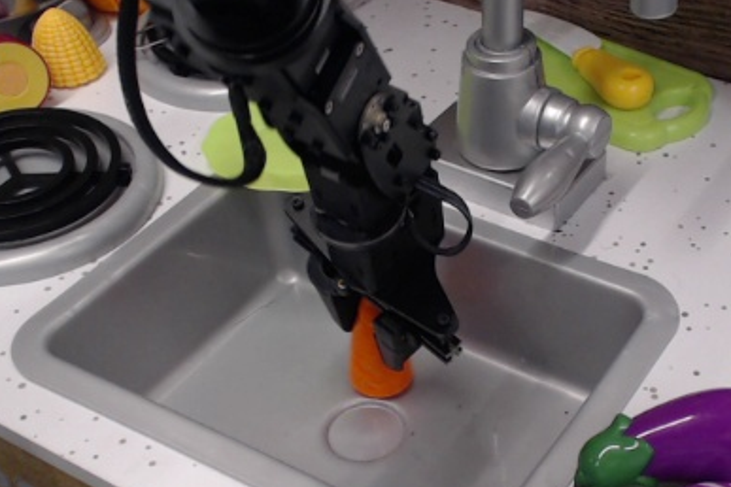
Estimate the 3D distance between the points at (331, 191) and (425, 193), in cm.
4.8
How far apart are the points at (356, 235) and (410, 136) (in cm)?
5.1
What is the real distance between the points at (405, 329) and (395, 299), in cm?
1.7
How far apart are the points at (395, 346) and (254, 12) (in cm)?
22.4
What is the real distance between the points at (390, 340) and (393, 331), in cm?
0.7
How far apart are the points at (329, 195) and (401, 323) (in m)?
0.082
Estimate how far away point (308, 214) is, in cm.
45.3
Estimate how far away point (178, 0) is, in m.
0.302
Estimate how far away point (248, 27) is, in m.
0.311
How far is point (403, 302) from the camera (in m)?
0.488
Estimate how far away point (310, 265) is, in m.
0.515
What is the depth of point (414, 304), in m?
0.488
